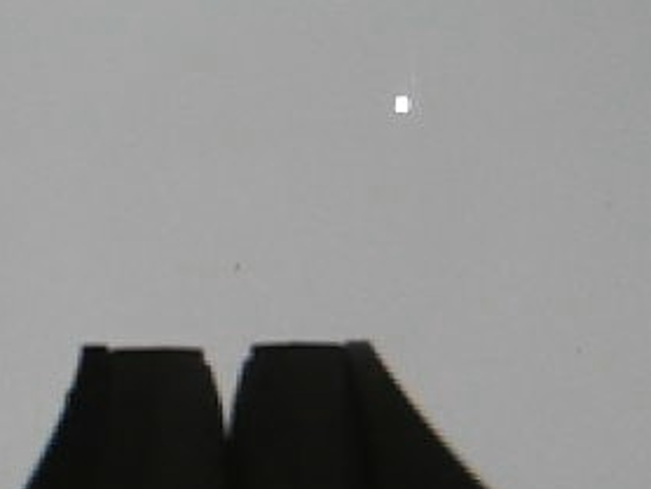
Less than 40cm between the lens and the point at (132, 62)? no
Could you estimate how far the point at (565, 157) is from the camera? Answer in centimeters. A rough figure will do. 53cm
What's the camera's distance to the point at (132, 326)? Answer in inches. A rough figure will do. 19in
